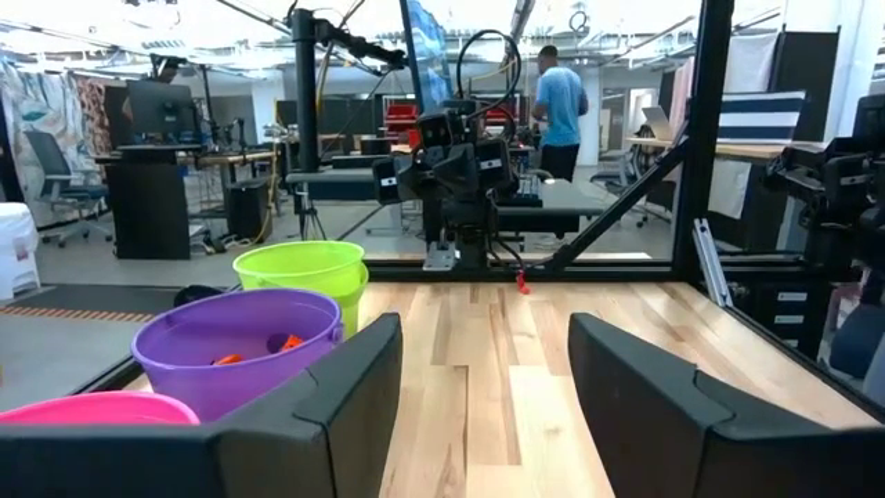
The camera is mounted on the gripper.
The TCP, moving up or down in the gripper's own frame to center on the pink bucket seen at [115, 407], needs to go 11.1 centimetres down.
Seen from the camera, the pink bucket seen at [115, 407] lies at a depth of 24.8 centimetres.
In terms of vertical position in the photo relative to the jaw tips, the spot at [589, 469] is further down.
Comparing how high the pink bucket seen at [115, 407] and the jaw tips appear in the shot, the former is lower.
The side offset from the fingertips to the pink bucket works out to 19.6 centimetres to the left.
